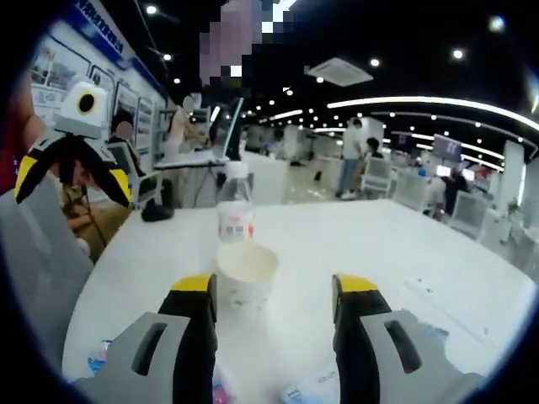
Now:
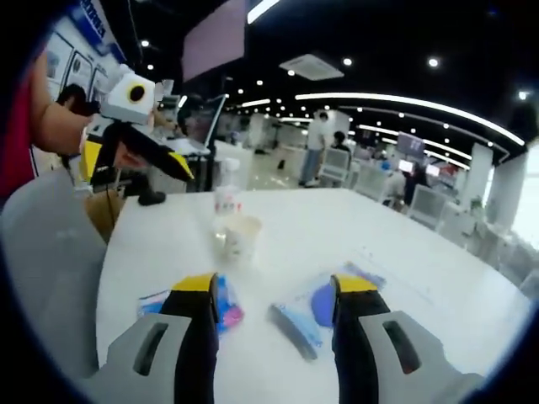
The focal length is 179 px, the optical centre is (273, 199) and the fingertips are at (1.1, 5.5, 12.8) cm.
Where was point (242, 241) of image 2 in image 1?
[246, 288]
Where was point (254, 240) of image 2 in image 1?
[270, 278]
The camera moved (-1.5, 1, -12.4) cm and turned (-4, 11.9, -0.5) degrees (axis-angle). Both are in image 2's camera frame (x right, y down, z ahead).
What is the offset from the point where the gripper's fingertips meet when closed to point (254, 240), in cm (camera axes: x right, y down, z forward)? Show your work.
Match in image 1: (270, 278)
Lens distortion: too large to triangulate
Estimated depth ≈ 30.5 cm
Right of the camera ≈ -3.2 cm
Down from the camera ≈ 7.2 cm
From the fingertips = (right, down, depth) − fingertips = (-3.2, 7.2, 30.5) − (1.1, 5.5, 12.8) = (-4.3, 1.7, 17.7) cm
Between the fingers? no
